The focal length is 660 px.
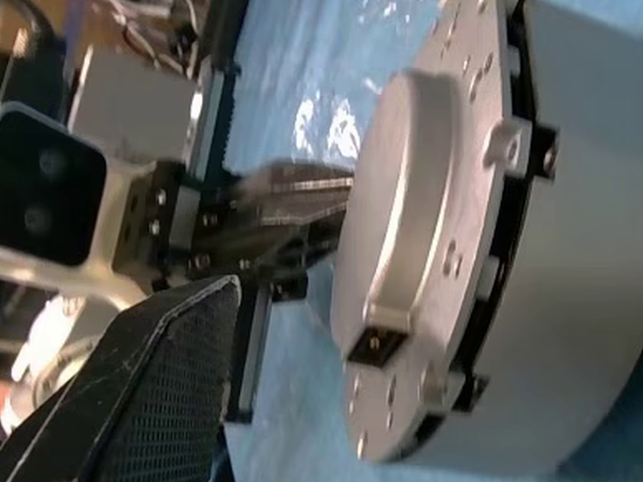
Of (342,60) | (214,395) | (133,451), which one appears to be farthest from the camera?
(342,60)

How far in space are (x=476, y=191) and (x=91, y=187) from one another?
150mm

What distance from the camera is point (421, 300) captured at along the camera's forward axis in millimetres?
103

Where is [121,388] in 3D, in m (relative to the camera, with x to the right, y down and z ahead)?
(-0.020, 0.015, 0.069)

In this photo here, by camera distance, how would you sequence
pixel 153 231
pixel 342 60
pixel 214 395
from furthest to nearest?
pixel 342 60, pixel 153 231, pixel 214 395

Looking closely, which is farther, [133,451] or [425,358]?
[425,358]

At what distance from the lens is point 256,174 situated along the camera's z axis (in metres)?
0.201

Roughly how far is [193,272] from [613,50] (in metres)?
0.151

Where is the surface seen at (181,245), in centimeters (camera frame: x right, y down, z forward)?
(-4.4, 0.2, 21.4)

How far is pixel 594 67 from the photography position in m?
0.095

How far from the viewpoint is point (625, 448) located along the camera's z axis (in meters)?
0.113

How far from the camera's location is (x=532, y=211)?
3.35 inches

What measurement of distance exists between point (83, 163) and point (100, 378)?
0.483 feet

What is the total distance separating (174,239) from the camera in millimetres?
212

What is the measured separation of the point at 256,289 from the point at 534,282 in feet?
0.451

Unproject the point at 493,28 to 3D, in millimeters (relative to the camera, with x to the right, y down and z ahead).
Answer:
(26, -32, 97)

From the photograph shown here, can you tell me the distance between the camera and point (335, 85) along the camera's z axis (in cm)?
37.0

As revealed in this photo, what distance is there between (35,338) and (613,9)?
0.277 m

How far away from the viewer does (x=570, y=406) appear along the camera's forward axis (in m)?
0.098

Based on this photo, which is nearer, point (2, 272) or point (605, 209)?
point (605, 209)

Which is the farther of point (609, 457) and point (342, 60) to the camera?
point (342, 60)

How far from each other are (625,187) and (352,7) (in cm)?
31.4

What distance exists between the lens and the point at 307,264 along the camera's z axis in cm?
19.3
